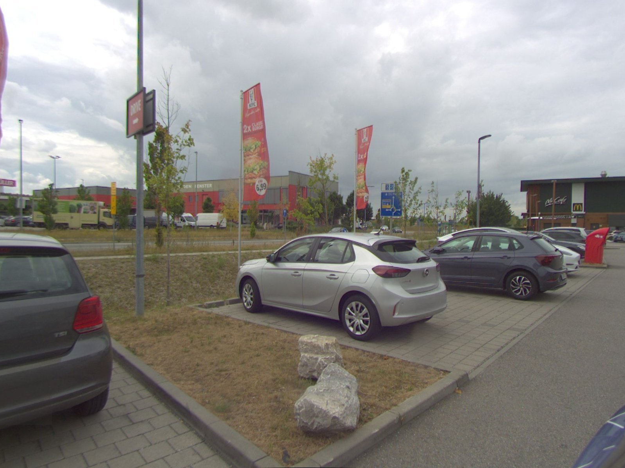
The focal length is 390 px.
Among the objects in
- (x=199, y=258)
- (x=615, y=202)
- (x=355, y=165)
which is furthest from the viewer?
(x=615, y=202)

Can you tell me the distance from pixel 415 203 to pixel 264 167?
36.5 feet

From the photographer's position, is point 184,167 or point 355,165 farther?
point 355,165

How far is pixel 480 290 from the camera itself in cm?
960

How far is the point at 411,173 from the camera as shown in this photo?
2178 centimetres

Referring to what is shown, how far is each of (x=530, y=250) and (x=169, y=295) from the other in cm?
961

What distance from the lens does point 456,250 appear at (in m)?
9.48

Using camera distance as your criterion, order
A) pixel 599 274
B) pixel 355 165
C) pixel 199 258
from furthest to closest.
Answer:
pixel 355 165 > pixel 199 258 > pixel 599 274

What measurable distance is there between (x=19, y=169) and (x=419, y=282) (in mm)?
44364

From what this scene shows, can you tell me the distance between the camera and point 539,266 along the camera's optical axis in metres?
8.29

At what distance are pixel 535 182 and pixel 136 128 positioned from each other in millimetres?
71977

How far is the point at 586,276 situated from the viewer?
12208 millimetres

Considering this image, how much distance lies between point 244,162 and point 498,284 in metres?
9.66

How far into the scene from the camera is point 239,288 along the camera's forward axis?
7407 millimetres

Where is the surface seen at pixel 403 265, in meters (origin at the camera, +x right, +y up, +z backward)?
(1.22, -0.41, -5.27)

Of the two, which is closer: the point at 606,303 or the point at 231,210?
the point at 606,303

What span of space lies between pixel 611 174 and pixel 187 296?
2696 inches

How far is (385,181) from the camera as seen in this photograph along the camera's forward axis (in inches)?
1634

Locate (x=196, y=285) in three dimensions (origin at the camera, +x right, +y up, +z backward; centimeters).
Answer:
(-438, -188, -1457)

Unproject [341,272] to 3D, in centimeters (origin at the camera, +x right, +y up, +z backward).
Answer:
(42, -54, -557)

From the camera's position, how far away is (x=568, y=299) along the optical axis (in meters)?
8.31

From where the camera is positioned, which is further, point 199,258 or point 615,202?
point 615,202

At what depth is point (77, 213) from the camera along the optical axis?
43.4 metres
